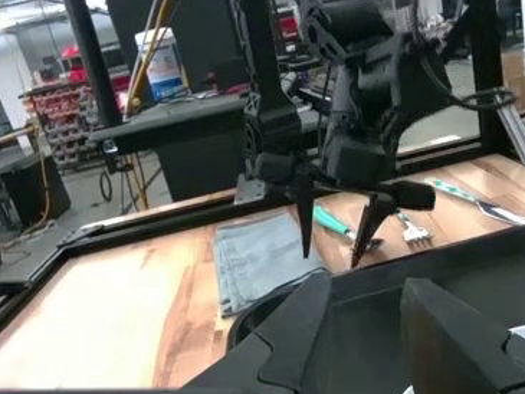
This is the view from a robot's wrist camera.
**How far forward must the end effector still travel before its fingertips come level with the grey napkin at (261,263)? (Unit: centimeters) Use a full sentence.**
Moving straight along its axis, the tool tip reaches the level of the grey napkin at (261,263) after 38.6 cm.

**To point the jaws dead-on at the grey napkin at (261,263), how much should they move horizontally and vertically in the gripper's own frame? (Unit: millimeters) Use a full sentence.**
The sideways and vertical offset from the gripper's axis to the grey napkin at (261,263) is 85 mm to the left and 183 mm down.

